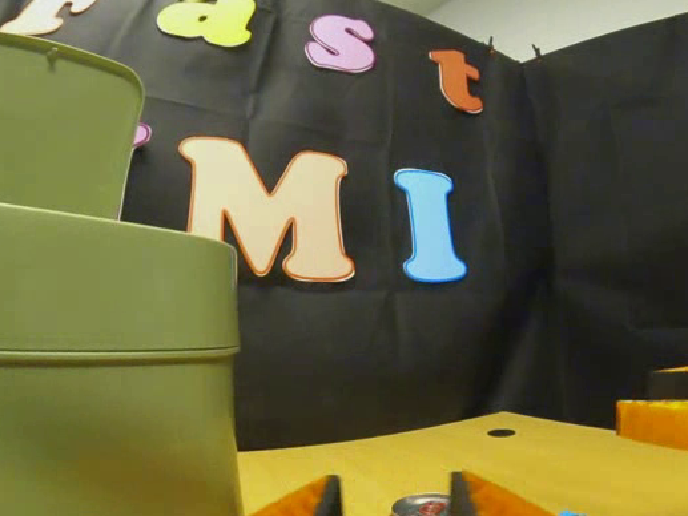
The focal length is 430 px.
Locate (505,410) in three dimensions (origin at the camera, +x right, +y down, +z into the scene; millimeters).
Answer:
(392, 427, 936)

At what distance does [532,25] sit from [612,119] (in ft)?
2.739

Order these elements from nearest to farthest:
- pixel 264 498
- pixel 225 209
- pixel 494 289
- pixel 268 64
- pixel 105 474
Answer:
1. pixel 105 474
2. pixel 264 498
3. pixel 225 209
4. pixel 268 64
5. pixel 494 289

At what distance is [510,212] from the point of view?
104.5 centimetres

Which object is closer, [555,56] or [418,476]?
[418,476]

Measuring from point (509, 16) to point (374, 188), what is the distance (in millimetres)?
1428

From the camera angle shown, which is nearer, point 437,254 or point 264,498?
point 264,498

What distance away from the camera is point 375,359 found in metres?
0.810

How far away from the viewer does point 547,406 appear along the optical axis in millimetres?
914

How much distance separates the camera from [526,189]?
42.68 inches

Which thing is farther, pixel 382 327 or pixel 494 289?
pixel 494 289

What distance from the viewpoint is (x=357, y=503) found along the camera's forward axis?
0.448 m

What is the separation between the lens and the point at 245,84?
31.57 inches

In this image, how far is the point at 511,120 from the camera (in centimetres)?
113.6

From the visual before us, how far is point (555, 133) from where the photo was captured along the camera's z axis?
103.9 cm

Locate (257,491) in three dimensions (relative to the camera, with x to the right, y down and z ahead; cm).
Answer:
(-12.6, 34.8, 48.2)

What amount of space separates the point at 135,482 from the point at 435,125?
3.472 feet

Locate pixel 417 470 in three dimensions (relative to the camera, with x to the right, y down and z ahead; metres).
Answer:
(0.104, 0.366, 0.568)

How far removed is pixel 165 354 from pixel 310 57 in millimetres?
950

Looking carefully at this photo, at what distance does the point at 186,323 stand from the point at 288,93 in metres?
0.825

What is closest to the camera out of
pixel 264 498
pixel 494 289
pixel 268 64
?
pixel 264 498

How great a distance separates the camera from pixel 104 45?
2.195 ft

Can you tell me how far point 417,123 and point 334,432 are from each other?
2.678ft
